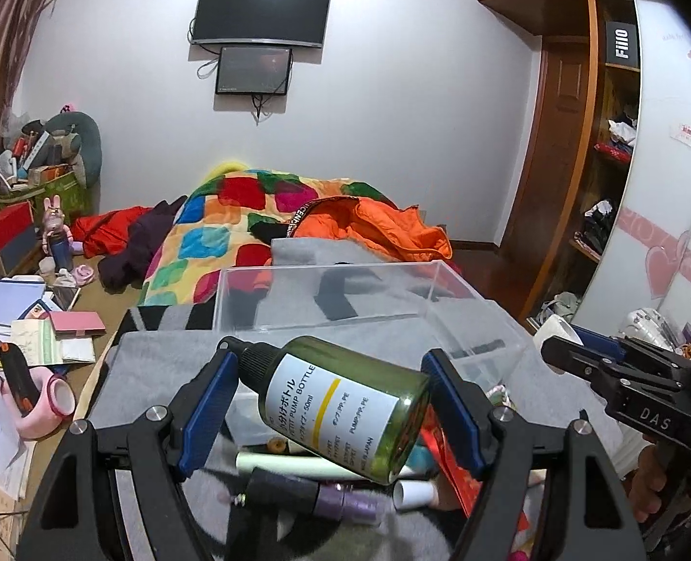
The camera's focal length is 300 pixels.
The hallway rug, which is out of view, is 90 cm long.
Q1. How much distance separates the camera from the purple tube at (x=331, y=501) (inches)?
A1. ~5.8 in

Q2. From where the camera stands, is the spot at (x=422, y=90) or the green pump bottle at (x=345, y=408) closer?
A2. the green pump bottle at (x=345, y=408)

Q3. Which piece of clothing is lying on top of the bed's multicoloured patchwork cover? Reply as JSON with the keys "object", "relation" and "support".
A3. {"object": "orange jacket", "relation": "on", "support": "multicoloured patchwork cover"}

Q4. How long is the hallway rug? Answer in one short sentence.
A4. The hallway rug is 90 cm long.

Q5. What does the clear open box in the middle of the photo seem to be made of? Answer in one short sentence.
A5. It seems to be made of transparent plastic.

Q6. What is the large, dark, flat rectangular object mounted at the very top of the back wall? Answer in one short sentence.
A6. It is a flat-screen television.

